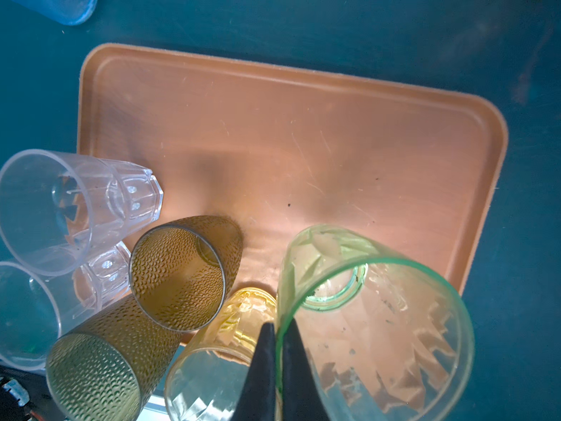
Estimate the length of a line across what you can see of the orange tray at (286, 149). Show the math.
Real size ~ 38.4 cm
Edges: (78, 152), (487, 208)
Apparent size = sqrt((487 - 78)**2 + (208 - 152)**2) = 413 px
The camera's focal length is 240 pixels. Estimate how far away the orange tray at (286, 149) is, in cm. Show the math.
Depth = focal length * real size / apparent size = 240 * 38.4 / 413 = 22.3 cm
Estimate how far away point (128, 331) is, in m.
0.171
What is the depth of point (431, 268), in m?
0.214
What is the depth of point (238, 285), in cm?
24.6
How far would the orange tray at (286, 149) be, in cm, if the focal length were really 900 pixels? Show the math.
Depth = focal length * real size / apparent size = 900 * 38.4 / 413 = 83.7 cm
